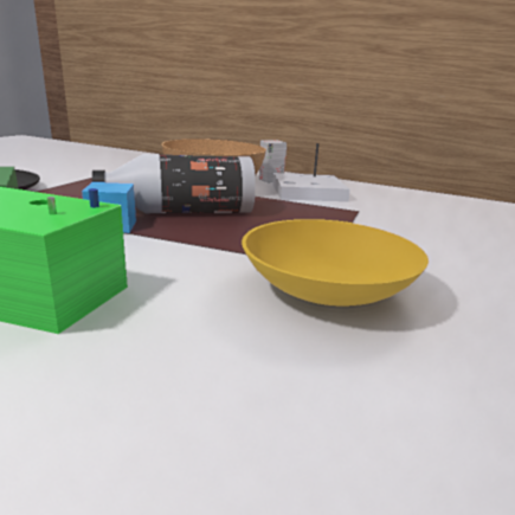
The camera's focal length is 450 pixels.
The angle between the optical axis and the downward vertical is 69 degrees.
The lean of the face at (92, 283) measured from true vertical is 0 degrees.
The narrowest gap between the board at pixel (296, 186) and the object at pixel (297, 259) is 231 mm.
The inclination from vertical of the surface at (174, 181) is 18 degrees.
